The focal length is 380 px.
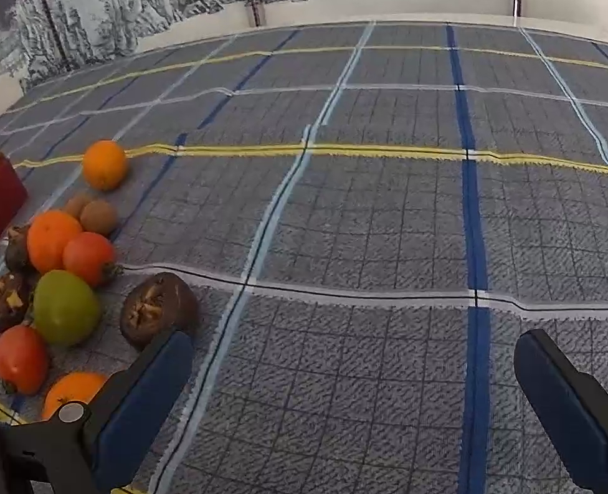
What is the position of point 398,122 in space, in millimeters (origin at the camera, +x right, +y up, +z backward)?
(66, 89, -257)

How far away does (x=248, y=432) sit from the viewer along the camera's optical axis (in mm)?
131

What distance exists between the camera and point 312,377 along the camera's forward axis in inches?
5.62

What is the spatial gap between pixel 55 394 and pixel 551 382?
170 mm

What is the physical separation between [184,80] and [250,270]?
323 millimetres

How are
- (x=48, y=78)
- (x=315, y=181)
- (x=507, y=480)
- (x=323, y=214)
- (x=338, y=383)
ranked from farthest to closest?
(x=48, y=78) → (x=315, y=181) → (x=323, y=214) → (x=338, y=383) → (x=507, y=480)

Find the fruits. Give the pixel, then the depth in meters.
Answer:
(64, 307), 0.156 meters

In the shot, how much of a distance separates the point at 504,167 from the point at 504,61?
19.6 cm

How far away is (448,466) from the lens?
0.108 meters

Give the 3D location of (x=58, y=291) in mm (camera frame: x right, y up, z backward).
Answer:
(-119, -24, -158)

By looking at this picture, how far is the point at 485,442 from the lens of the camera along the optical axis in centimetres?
10.9

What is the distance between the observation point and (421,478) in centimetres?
10.7

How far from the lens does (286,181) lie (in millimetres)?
231

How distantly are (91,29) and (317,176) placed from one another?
0.792 metres

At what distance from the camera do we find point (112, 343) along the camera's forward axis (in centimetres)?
16.8

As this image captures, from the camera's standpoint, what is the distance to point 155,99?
15.08 inches

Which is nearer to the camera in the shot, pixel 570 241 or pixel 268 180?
pixel 570 241

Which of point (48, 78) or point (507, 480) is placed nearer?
point (507, 480)
